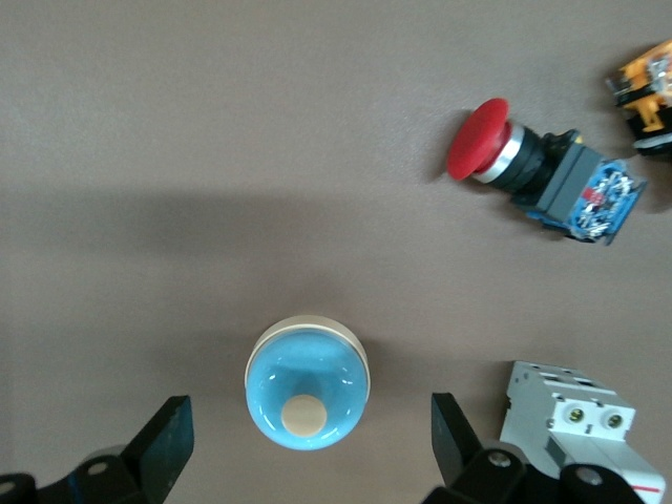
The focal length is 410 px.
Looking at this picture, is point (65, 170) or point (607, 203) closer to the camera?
point (607, 203)

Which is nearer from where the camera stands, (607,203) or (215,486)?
(607,203)

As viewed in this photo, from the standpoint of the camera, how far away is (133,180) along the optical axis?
19.9cm

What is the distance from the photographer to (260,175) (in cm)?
19.9

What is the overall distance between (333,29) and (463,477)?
0.18 m

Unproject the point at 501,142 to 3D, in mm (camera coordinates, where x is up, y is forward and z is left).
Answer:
(47, 170, -68)

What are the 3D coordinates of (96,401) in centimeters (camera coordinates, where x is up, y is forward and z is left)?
(-8.1, 21.9, 13.2)

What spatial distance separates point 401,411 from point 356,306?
65mm

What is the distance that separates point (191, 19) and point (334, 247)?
0.413 ft

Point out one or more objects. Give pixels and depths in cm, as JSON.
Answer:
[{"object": "red pushbutton", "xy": [536, 168], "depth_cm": 17.2}, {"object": "white circuit breaker", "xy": [567, 415], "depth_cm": 17.6}]

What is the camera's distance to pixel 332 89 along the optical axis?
19.3 cm

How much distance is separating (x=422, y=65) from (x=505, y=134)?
0.05 meters

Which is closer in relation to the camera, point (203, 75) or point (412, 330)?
point (203, 75)

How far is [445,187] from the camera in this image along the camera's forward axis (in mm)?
201

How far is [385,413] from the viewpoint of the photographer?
0.22m

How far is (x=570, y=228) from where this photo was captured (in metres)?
0.18

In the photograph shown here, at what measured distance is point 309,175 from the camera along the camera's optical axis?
20.0 cm

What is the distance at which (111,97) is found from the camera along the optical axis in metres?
0.19
